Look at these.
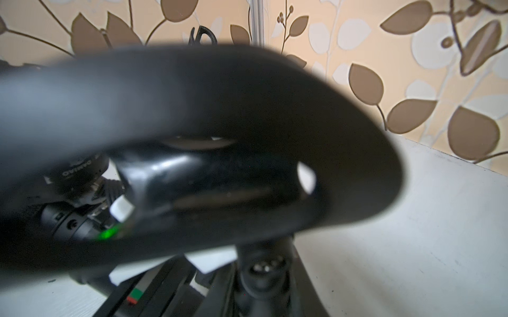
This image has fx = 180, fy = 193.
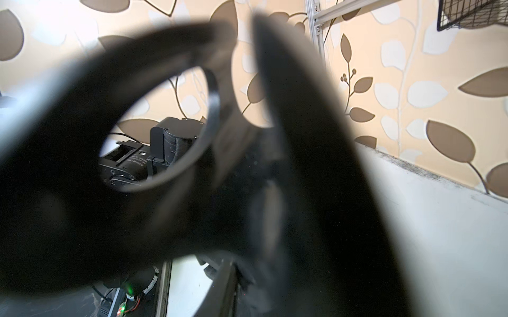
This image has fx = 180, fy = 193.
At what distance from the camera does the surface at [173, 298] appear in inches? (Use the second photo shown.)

15.7

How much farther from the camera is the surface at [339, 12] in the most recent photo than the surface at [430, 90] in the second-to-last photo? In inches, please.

7.6

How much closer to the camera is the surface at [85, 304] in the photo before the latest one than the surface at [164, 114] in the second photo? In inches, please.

16.9

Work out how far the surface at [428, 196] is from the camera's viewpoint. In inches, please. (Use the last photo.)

16.0

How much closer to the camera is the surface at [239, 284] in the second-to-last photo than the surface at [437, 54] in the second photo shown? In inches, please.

12.5

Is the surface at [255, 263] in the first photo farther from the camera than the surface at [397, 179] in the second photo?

No

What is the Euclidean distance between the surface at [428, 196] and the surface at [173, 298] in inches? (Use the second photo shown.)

24.4

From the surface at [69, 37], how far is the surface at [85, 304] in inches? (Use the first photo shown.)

21.7

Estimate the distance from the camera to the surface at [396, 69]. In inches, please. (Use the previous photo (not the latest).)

15.3

